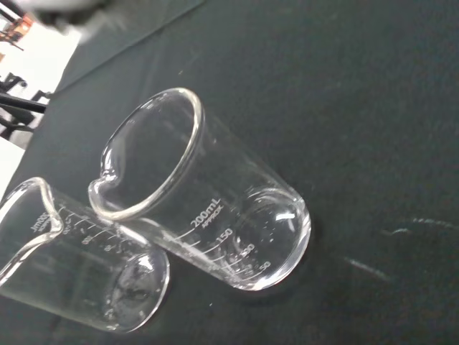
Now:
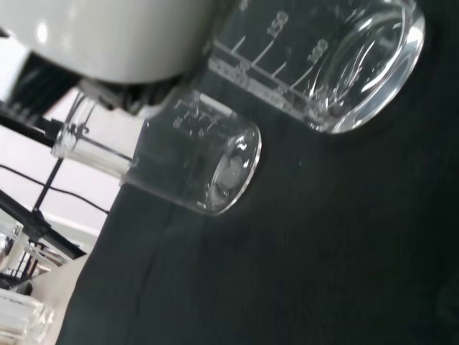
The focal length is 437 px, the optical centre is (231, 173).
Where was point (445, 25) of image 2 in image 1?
[323, 227]
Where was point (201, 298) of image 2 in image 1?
out of view
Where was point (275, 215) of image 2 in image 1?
out of view
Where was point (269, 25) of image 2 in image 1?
[215, 232]
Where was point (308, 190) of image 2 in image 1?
[217, 333]
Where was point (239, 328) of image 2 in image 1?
out of view
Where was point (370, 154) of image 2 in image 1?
[271, 316]
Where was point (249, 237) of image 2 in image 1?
out of view
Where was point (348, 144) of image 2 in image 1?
[252, 301]
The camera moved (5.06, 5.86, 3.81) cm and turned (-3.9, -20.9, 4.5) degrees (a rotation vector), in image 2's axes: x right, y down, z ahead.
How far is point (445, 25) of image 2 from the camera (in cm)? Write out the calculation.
Match in image 1: (323, 227)
Lens distortion: small
Without the rotation = (323, 227) rotated by (3.9, 20.9, -4.5) degrees = (515, 188)
Parallax in y = 188 - 25 = 163 px
Pixels from centre = 188 - 173 = 15 px
Depth = (focal length * move down - pixels from centre * move ahead) / parallax = (437 * 5.86 - 15 * 3.81) / 163 = (2560.82 - 57.15) / 163 = 2503.67 / 163 = 15.4 cm
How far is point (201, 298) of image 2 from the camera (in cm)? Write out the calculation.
Match in image 1: out of view, so can't triangulate
Estimated depth ≈ 22.9 cm
